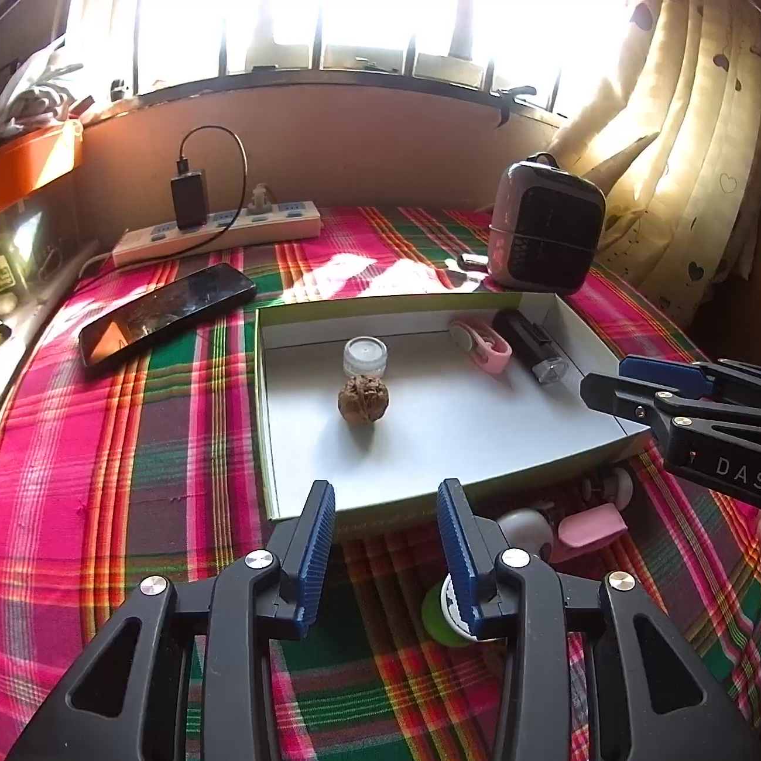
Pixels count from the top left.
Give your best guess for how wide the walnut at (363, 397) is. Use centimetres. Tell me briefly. The estimated width of the walnut at (363, 397) is 2.7 centimetres.
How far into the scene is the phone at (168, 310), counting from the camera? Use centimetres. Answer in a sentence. From the lens, the phone at (168, 310) is about 25.0 centimetres away.
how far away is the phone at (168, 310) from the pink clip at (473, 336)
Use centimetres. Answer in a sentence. Measured point to point, the pink clip at (473, 336) and the phone at (168, 310) are 24.1 centimetres apart.
